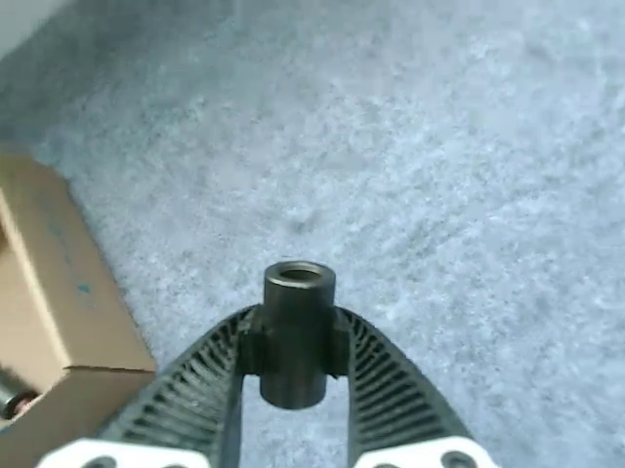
the spot at x=129, y=263 minus the spot at x=546, y=440 depth - 3 in
the spot at x=133, y=143 minus the spot at x=99, y=393 depth - 3 in
the spot at x=305, y=189 minus the spot at x=597, y=370 depth - 2 in
the spot at x=579, y=390 depth - 6 in
estimated 3D distance, the spot at x=129, y=263 to the spot at x=133, y=143 - 3 in
